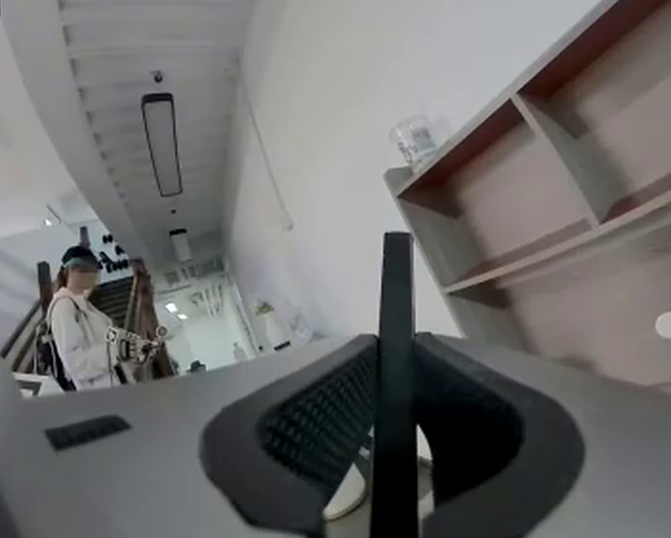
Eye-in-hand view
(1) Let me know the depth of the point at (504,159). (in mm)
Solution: around 443 mm
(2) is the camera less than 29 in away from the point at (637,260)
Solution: yep
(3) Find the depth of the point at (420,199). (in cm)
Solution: around 57.6 cm
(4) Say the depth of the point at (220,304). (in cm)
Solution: around 577.7 cm
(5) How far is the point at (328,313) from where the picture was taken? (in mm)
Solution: around 1480 mm
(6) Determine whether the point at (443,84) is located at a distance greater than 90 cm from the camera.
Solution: nope
